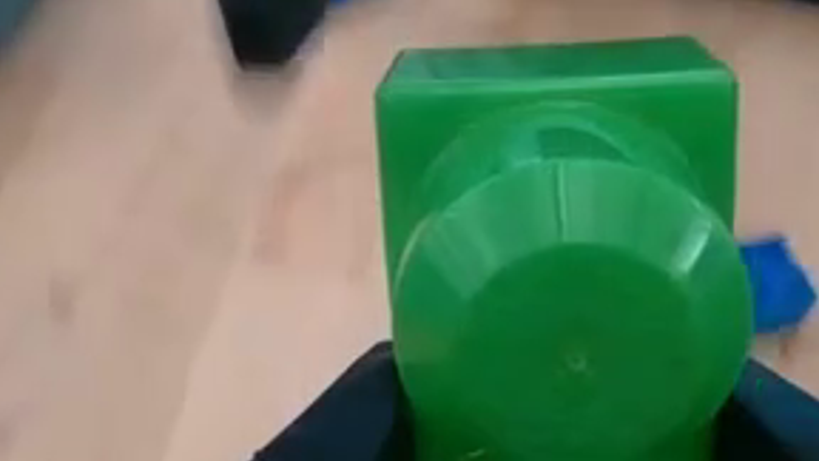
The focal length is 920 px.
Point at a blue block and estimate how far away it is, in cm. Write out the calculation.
Position in the image: (786, 297)
Opposite edges: (773, 237), (788, 330)
Size in the image = sqrt((788 - 773)**2 + (330 - 237)**2) = 94 px
True size ~ 3.5 cm
Distance = focal length * true size / size in the image = 920 * 3.5 / 94 = 34.3 cm
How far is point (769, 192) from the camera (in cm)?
39.7
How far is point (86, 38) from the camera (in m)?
0.397
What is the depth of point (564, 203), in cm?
6.9
